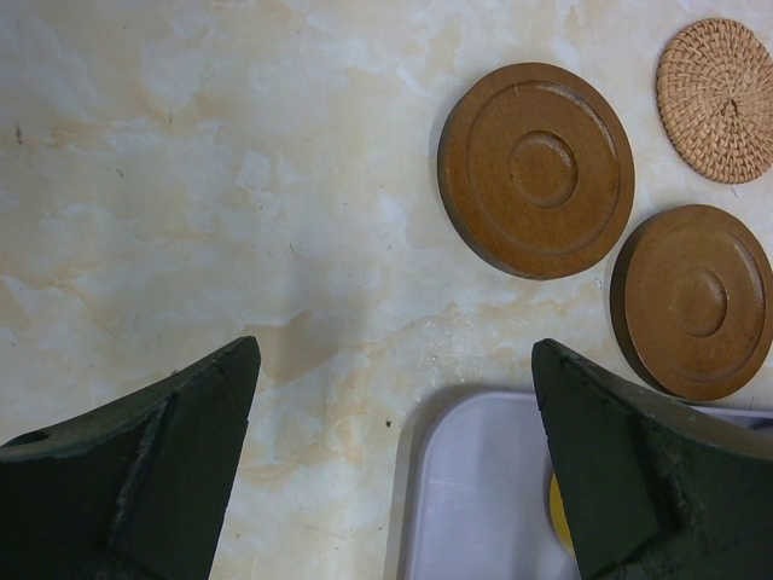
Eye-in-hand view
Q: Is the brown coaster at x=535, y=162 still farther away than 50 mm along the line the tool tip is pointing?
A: yes
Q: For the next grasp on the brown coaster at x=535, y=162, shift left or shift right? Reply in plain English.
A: To reach the brown coaster at x=535, y=162, the hand has to go right.
